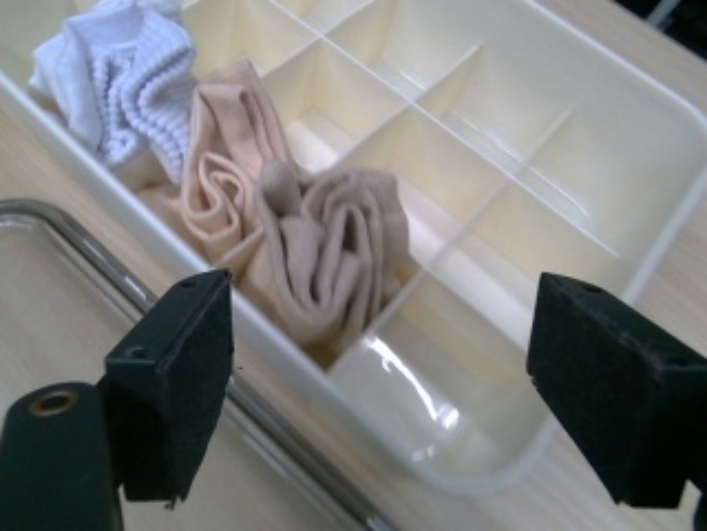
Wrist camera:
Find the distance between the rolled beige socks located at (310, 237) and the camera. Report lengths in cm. Its depth is about 15.1 cm.
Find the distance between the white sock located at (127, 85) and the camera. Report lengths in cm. Its depth is about 17.3 cm.
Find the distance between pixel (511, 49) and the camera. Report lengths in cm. Its depth is about 25.0 cm.
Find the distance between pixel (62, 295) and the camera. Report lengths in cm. Its depth is about 20.9 cm.
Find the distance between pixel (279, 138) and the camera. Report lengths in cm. Its depth is about 19.1 cm.
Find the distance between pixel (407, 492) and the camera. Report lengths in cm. Its depth is about 19.5 cm.
